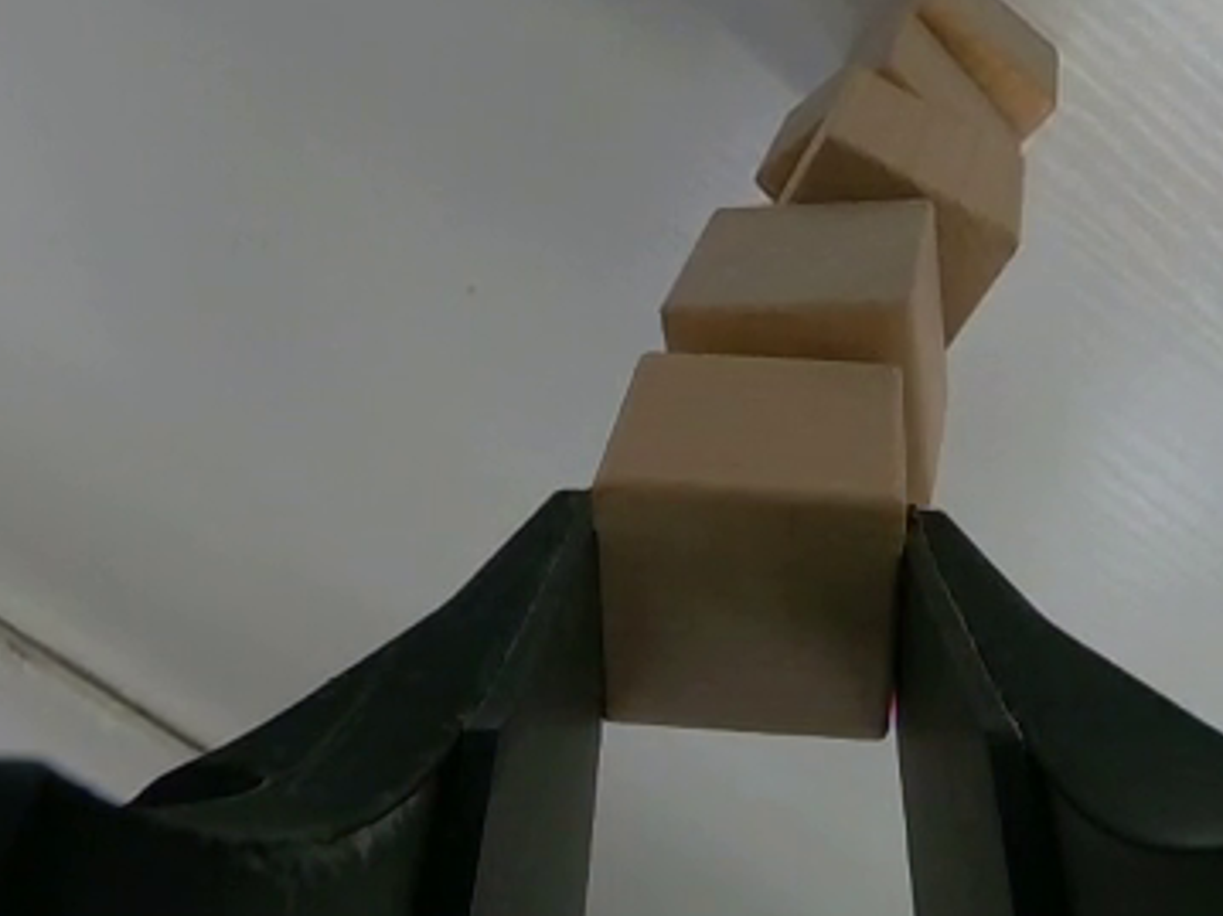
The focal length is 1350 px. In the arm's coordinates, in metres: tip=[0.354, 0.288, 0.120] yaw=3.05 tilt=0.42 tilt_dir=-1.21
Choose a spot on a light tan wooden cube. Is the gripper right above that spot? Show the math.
Light tan wooden cube: at (754, 485)
Going straight down, the gripper lands at: (742, 524)
Gap right in the image ≈ 0.005 m
Gap up in the image ≈ 0.015 m
Image right, in the arm's axes = (cos(yaw), sin(yaw)) = (cos(3.05), sin(3.05)) = (-0.996, 0.091)
Image up, in the arm's axes = (-sin(yaw), cos(yaw)) = (-0.091, -0.996)
Move = gap right · image right + gap up · image up = 0.005 · (-0.996, 0.091) + 0.015 · (-0.091, -0.996) = (-0.006, -0.014) m
Goal = tip + move = (0.354, 0.288) + (-0.006, -0.014) = (0.348, 0.274) m
Distance to move = √((-0.006)² + (-0.014)²) = 0.015 m
Lined up (within 0.02 m)? 0.015 < 0.02, so yes
